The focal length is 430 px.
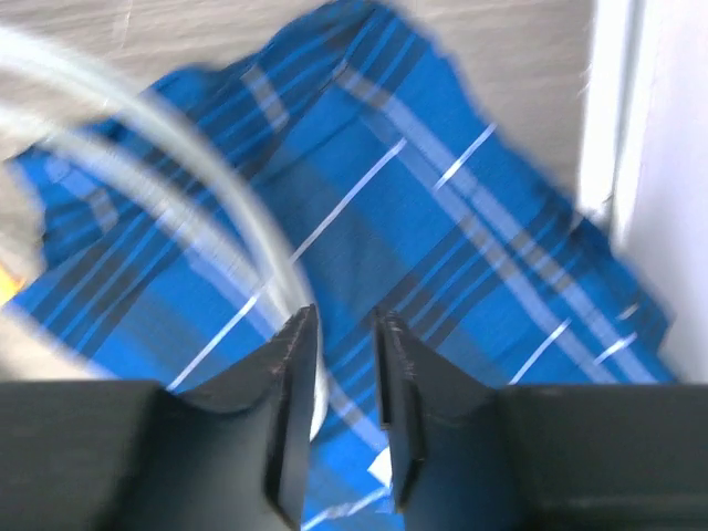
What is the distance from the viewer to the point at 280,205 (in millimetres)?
202

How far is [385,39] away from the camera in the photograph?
189mm

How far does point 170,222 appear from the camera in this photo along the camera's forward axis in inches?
8.23

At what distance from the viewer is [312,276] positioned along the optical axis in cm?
20.8

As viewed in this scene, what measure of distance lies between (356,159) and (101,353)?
0.572 ft

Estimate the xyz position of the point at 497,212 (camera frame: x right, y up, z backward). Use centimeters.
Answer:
(6.7, 2.4, -20.3)

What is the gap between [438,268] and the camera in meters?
0.207

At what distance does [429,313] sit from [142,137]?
167mm

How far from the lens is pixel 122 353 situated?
0.233 metres

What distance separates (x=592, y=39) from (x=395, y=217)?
13.3cm

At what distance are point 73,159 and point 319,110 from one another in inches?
4.93

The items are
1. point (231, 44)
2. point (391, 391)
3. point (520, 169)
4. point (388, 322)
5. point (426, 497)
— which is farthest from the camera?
point (231, 44)

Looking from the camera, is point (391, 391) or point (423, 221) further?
point (423, 221)

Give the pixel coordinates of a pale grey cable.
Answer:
(246, 204)

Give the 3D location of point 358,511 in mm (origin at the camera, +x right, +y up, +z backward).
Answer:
(2, -140, -244)

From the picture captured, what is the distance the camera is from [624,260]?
232mm

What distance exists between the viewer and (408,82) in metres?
0.188

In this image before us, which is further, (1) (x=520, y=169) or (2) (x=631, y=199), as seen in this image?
(2) (x=631, y=199)
